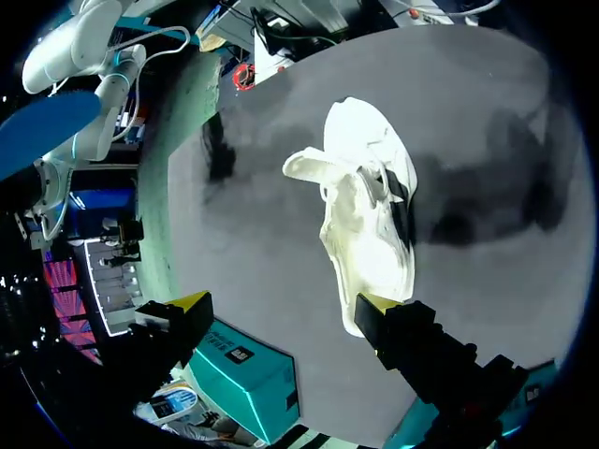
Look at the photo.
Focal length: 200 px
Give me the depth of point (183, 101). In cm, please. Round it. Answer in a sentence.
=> The z-distance from the camera to point (183, 101) is 230 centimeters.
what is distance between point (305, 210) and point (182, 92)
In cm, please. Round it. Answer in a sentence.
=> In the real scene, point (305, 210) and point (182, 92) are separated by 355 centimeters, point to point.
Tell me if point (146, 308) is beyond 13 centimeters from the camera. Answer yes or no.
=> No
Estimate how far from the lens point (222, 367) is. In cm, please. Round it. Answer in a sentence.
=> The camera is separated from point (222, 367) by 33 centimeters.
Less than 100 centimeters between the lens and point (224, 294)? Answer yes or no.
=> Yes
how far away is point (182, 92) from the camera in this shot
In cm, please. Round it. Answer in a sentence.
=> In this image, the depth of point (182, 92) is roughly 239 centimeters.
